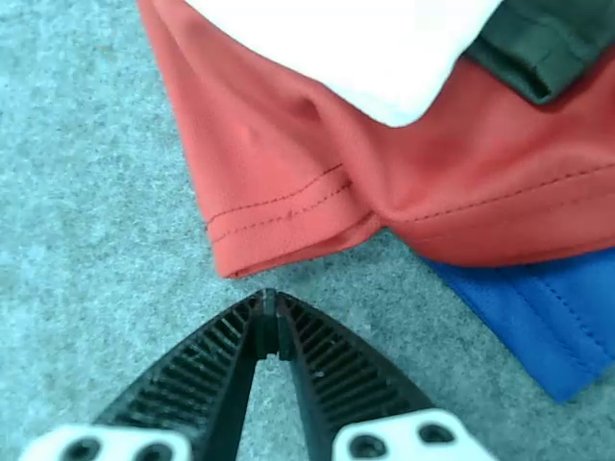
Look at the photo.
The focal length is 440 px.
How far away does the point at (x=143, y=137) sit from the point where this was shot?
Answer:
Around 15.2 cm.
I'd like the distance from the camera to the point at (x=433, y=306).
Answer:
Around 13.7 cm.
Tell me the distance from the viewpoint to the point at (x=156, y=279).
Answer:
Around 14.6 cm.
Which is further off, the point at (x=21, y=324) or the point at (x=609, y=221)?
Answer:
The point at (x=21, y=324).
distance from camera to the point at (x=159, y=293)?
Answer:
Around 14.5 cm.
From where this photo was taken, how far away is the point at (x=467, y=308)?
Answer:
Around 13.6 cm.
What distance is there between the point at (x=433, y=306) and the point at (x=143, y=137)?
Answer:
Around 11.2 cm.
